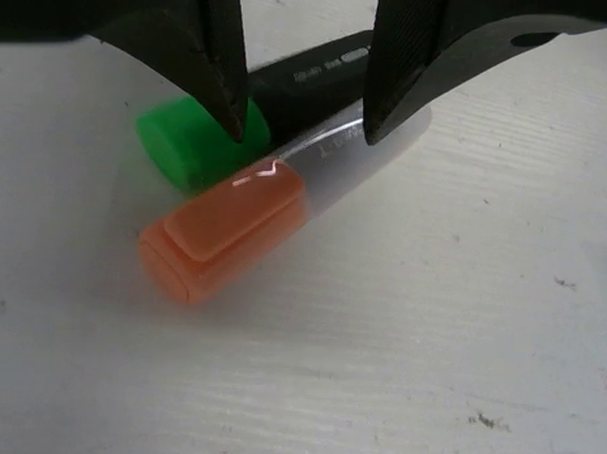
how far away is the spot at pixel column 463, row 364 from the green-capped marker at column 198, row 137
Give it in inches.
3.8 inches
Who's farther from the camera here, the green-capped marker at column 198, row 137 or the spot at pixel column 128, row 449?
The green-capped marker at column 198, row 137
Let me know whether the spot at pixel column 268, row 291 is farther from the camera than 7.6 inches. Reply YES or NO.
NO
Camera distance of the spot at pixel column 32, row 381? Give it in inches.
4.3 inches
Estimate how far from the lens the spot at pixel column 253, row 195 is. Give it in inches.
5.3 inches
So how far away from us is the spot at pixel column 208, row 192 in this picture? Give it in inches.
5.1 inches
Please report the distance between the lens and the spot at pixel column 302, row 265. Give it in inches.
5.7 inches
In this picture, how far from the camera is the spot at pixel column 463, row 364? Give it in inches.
5.6 inches
